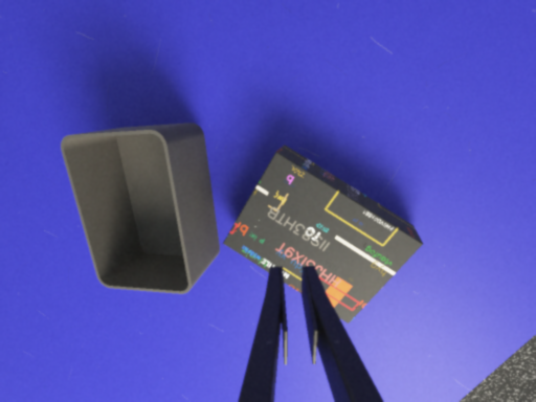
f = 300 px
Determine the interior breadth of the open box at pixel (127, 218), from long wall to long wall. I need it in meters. 0.10
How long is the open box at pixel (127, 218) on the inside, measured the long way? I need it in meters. 0.14
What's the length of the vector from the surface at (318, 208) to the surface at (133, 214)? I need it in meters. 0.22
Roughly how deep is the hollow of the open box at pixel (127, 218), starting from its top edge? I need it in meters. 0.07
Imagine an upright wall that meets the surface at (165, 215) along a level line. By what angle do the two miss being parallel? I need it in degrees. 90
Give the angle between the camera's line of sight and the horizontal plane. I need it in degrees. 67
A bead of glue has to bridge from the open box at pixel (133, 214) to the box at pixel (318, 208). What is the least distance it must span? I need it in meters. 0.02
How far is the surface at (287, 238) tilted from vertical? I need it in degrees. 90
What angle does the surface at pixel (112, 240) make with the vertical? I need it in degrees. 0
